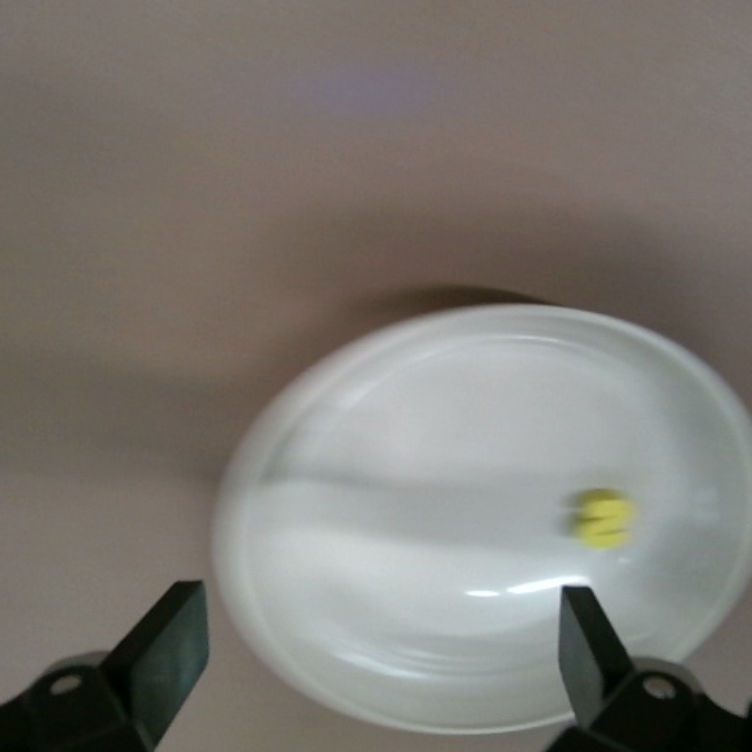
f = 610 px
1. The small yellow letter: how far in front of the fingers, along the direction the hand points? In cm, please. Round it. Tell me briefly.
Roughly 7 centimetres.
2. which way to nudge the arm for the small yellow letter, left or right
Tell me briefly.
Right, as far as I can tell.
